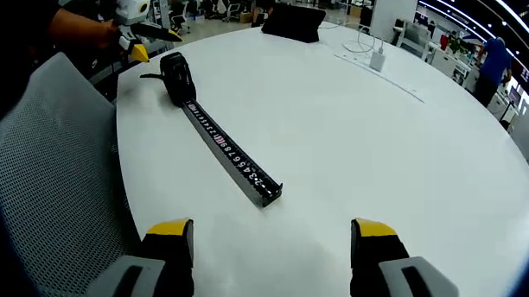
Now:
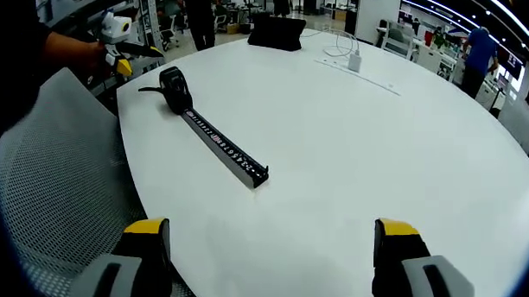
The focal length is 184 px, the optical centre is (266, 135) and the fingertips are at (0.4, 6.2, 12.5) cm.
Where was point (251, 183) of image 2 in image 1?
[260, 201]
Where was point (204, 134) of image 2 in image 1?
[206, 133]
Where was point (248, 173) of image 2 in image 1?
[257, 189]
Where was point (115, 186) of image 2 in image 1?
[105, 190]
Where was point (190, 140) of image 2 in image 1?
[190, 139]
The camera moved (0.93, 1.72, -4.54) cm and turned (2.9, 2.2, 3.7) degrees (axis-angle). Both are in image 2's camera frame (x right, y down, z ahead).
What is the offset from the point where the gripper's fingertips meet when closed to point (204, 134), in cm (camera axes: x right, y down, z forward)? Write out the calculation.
Same point in image 1: (206, 133)
Lens distortion: small
With the camera's turn undone = (206, 133) rotated by (-2.9, -2.2, -3.7) degrees = (198, 147)
Shift in y = 147 - 134 = 13 px
Pixels from centre = 147 - 135 = 12 px
Depth = (focal length * move down - pixels from centre * move ahead) / shift = (184 * 1.72 - 12 * (-4.54)) / 13 = (316.48 - (-54.48)) / 13 = 370.96 / 13 = 28.5 cm
Right of the camera: about -10.0 cm
Down from the camera: about -0.2 cm
From the fingertips = (right, down, depth) - fingertips = (-10.0, -0.2, 28.5) - (0.4, 6.2, 12.5) = (-10.4, -6.4, 16.0) cm
Between the fingers? no
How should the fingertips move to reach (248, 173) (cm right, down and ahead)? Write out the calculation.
Same point in image 1: (257, 189)
Lens distortion: small
With the camera's turn undone = (257, 189) rotated by (-2.9, -2.2, -3.7) degrees = (254, 200)
Shift in y = 200 - 173 = 27 px
Pixels from centre = 200 - 135 = 65 px
Depth = (focal length * move down - pixels from centre * move ahead) / shift = (184 * 1.72 - 65 * (-4.54)) / 27 = (316.48 - (-295.1)) / 27 = 611.58 / 27 = 22.7 cm
Right of the camera = (x - centre x) * depth / focal length = (248 - 266) * 22.7 / 184 = -2.2 cm
Down from the camera = (y - centre y) * depth / focal length = (173 - 135) * 22.7 / 184 = 4.7 cm
From the fingertips = (right, down, depth) - fingertips = (-2.2, 4.7, 22.7) - (0.4, 6.2, 12.5) = (-2.6, -1.5, 10.2) cm
Between the fingers? no
